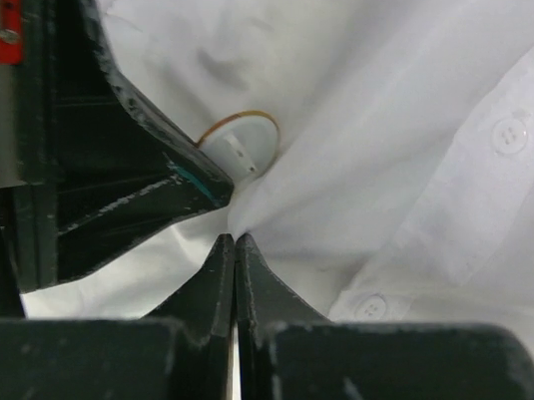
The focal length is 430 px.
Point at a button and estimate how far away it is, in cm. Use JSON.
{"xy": [511, 130], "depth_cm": 13.5}
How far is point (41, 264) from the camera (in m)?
0.120
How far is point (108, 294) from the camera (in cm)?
20.2
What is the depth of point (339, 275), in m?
0.157
